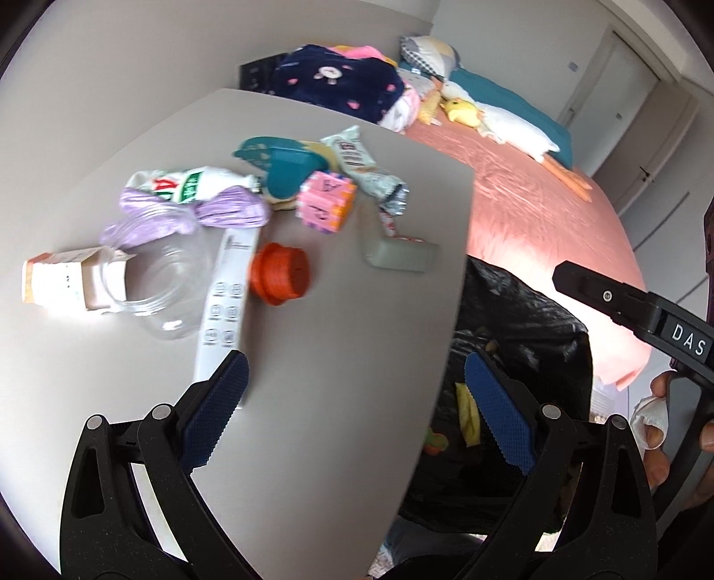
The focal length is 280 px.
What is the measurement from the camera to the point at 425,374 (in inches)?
7.85

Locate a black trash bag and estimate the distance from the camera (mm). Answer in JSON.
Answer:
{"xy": [513, 321], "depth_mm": 435}

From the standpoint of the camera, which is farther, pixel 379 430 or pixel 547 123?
pixel 547 123

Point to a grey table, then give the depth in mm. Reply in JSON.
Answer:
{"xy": [313, 424], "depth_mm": 164}

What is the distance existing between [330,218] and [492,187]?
36.35 inches

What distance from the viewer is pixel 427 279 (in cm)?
24.6

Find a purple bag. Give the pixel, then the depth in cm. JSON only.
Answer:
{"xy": [214, 214], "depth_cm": 18.8}

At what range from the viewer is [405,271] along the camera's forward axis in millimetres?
245

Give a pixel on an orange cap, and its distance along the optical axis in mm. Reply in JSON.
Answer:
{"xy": [281, 272], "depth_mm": 171}

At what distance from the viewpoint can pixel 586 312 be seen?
0.80 m

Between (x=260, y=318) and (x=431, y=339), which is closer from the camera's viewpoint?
(x=260, y=318)

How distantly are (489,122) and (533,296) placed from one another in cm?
127.6

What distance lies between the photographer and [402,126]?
2.450ft

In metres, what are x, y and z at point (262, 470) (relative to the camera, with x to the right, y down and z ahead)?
(-0.061, 0.119, 0.139)

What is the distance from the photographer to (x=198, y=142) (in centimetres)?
28.7

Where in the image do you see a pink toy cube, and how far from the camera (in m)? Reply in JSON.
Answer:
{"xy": [326, 201], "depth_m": 0.215}

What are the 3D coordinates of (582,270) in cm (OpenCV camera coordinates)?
(12.0, -0.8, 11.2)

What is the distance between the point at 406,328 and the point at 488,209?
789mm

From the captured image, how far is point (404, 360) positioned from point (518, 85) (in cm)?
304.6

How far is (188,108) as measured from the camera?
0.33 m

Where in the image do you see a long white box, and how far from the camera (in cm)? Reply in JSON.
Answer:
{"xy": [226, 308], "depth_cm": 16.3}

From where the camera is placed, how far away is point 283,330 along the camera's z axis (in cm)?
19.3

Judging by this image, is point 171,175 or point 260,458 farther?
point 171,175
